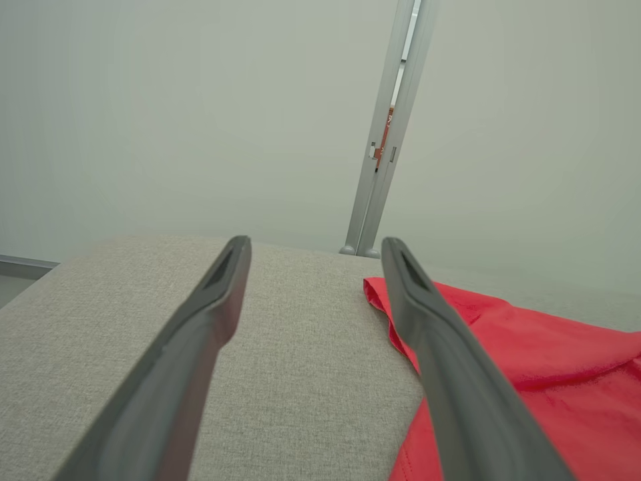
Question: The garment at 579,400 is how far from the camera in inches? Return JSON.
Answer: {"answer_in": 11.7}

Question: What's the distance from my viewpoint to the spot at pixel 127,156 in inches? Return JSON.
Answer: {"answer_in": 28.1}

Question: depth from camera for the spot at pixel 619,393
Give it in inches. Return JSON.
Answer: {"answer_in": 12.3}

Question: Work out how far the spot at pixel 526,85 is from the camera's viewpoint. Give it in inches. Return JSON.
Answer: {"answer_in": 26.8}

Question: What is the distance between the camera and the spot at pixel 418,316 in inches? Return JSON.
Answer: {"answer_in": 3.2}

Question: How distant is the spot at pixel 526,85 from the garment at 579,400 in inches? Return JSON.
Answer: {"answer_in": 25.1}

Question: Of the spot at pixel 3,462 and the spot at pixel 272,111, which lies nearer to the camera? Return JSON.
Answer: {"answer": "spot at pixel 3,462"}

Question: Give the 3D distance separating the spot at pixel 418,316 and the spot at pixel 272,111. Give it in inches. Return JSON.
Answer: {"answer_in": 27.1}

